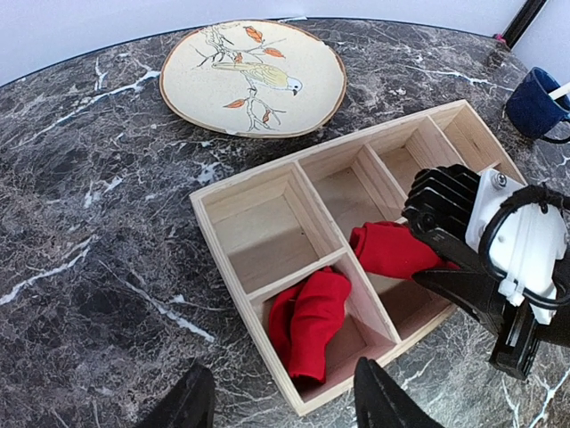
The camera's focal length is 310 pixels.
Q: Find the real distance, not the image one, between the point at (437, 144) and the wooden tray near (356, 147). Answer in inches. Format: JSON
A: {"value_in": 3.5}
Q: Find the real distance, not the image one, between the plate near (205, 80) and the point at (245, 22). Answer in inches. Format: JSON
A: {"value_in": 4.4}
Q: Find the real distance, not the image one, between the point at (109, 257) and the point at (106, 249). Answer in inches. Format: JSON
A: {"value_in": 0.3}
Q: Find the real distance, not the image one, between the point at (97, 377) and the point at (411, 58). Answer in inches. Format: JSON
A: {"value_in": 21.2}
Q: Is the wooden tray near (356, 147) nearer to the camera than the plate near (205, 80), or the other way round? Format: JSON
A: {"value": "wooden tray"}
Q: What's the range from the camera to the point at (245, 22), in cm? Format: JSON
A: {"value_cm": 33.7}
